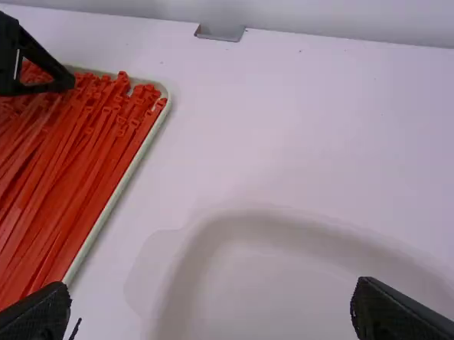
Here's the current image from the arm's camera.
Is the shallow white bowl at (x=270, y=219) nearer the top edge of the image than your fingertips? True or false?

true

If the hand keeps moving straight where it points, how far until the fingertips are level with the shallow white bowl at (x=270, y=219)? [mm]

about 119 millimetres

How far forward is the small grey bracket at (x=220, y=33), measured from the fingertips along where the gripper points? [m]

about 0.383 metres

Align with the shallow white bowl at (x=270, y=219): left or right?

right

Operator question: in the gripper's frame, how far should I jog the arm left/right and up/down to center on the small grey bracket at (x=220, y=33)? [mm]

11 millimetres right, 84 millimetres up

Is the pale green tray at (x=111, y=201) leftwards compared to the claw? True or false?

true

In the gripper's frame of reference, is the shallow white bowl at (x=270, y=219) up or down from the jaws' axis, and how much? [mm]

45 millimetres down

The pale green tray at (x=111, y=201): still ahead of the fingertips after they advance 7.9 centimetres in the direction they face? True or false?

true

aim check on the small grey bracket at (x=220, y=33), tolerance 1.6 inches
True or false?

false

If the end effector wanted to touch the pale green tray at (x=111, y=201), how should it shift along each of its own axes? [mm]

91 millimetres left, 58 millimetres down, 170 millimetres forward

